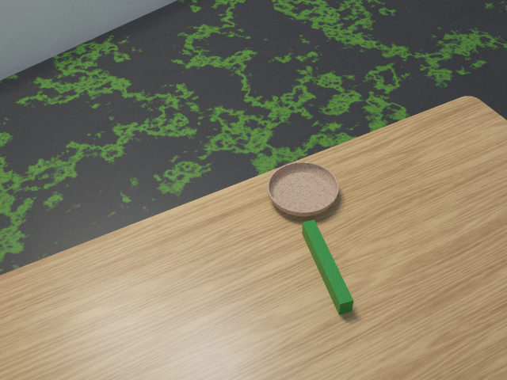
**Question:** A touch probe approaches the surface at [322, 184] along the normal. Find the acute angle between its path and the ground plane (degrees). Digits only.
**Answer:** 89

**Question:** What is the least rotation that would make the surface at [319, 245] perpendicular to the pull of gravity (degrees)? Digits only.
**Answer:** 0

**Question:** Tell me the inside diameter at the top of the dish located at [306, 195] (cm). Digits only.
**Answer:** 7

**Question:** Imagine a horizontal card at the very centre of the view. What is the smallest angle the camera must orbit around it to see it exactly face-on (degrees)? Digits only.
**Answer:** 44

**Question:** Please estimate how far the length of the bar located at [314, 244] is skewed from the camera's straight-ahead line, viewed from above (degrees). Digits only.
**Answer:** 14

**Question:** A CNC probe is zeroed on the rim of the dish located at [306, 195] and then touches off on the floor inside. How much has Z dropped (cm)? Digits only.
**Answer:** 1

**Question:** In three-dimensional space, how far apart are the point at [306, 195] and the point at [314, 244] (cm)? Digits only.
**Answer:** 8

